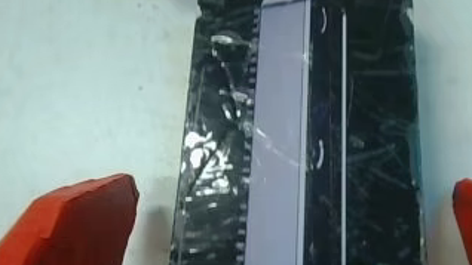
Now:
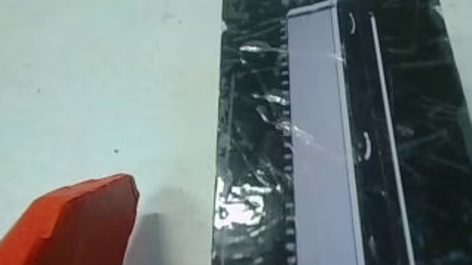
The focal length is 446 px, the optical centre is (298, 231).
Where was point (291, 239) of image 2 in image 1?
moved
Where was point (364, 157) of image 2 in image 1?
moved
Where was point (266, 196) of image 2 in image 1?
moved
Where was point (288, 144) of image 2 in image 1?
moved
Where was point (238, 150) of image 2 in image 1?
moved
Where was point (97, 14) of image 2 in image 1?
out of view
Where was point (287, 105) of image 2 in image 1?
moved
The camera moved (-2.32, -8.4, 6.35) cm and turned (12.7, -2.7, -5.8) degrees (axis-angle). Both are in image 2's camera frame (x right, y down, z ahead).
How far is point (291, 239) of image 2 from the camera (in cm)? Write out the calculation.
Match in image 1: it moved, so can't triangulate
Estimated depth ≈ 9.0 cm
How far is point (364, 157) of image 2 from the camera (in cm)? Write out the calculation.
Match in image 1: it moved, so can't triangulate
Estimated depth ≈ 9.8 cm
